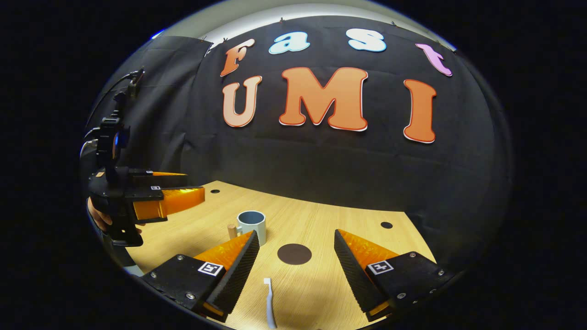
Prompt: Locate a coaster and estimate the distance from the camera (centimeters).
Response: 294,253, 31.9 cm

